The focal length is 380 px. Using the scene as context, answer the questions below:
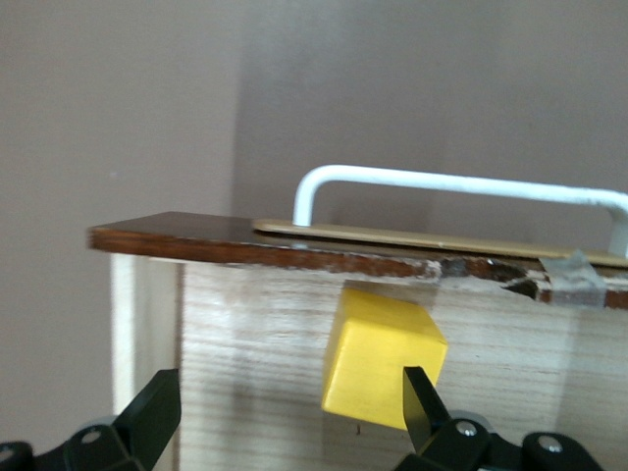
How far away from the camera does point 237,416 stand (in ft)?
0.785

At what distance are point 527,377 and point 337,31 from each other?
27.6 cm

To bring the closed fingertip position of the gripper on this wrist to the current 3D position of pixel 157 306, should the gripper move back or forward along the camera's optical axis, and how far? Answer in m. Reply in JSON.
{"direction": "forward", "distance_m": 0.034}

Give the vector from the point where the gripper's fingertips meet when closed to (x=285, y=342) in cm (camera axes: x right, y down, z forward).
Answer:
(-0.8, 0.4, 6.4)

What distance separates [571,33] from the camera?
28.8cm

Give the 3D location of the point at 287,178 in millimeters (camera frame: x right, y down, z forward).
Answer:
(-24, -50, 322)

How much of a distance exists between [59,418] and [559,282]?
1.518ft

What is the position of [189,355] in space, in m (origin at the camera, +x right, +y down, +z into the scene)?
(-0.078, 0.073, 0.232)

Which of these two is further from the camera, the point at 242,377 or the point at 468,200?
the point at 468,200

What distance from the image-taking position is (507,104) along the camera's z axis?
30.1 cm

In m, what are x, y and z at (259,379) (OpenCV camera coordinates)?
(-0.035, 0.088, 0.233)

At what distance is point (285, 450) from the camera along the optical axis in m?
0.243

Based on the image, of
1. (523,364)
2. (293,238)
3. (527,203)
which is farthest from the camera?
(527,203)

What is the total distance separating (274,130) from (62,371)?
0.316 metres

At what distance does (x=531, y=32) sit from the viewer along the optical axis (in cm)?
28.9

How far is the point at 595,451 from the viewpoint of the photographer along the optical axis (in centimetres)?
23.3

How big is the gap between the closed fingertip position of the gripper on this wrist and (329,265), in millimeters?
54

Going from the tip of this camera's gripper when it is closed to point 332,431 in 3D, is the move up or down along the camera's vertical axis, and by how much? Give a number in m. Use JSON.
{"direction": "down", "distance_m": 0.063}

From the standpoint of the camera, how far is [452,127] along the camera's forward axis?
12.10 inches

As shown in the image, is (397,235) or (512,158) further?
(512,158)

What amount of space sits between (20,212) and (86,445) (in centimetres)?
32.3

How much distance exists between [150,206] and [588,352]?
0.338m

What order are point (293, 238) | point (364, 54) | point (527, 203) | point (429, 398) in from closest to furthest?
point (429, 398), point (293, 238), point (364, 54), point (527, 203)

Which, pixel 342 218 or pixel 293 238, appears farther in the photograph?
pixel 342 218

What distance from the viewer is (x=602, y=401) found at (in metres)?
0.226

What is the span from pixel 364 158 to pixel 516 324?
0.169 meters

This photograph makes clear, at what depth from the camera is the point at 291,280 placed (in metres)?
0.221
